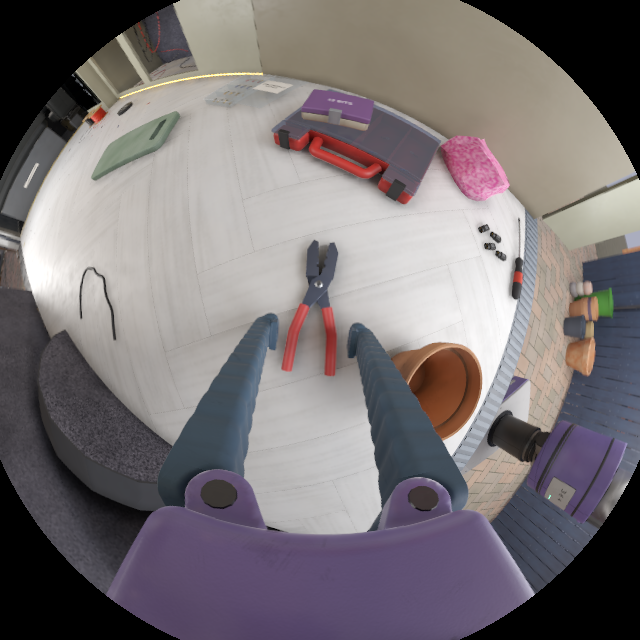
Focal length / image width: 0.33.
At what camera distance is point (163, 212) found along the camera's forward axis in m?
0.333

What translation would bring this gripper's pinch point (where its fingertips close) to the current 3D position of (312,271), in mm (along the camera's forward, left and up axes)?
(32, 3, 100)

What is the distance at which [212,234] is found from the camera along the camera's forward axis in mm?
339

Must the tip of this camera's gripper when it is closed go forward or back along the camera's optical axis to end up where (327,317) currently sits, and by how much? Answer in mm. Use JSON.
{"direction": "forward", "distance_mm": 30}

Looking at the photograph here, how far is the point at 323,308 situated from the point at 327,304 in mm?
12

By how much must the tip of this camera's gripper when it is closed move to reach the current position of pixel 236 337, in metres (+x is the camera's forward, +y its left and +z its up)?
(0.038, 0.134, -0.009)

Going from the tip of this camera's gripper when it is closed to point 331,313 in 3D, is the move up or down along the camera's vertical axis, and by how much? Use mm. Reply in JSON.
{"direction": "up", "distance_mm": 32}

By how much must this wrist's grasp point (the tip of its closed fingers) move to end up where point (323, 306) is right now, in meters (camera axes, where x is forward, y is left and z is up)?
(0.038, -0.015, 0.043)

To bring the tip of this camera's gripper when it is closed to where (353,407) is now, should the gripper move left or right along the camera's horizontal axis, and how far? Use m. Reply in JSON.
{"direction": "right", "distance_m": 0.069}

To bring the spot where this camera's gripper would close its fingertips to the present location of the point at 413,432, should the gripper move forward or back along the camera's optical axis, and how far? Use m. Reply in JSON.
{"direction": "back", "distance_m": 0.227}

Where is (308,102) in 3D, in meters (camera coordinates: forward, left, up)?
(0.262, 0.023, 0.440)

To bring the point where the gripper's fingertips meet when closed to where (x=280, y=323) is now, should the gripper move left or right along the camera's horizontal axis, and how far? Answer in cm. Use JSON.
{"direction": "left", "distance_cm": 5.6}

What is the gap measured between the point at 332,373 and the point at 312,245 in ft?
0.698

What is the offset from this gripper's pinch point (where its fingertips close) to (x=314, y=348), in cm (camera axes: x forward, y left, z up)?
(4.5, 0.0, -2.6)

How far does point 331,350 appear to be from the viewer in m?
0.332

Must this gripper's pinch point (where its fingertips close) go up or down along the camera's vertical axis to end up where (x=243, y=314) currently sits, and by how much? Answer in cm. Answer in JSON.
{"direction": "up", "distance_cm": 3.1}

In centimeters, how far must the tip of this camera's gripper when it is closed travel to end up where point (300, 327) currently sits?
4.1

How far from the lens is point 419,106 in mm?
315

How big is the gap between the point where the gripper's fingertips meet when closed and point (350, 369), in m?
0.101
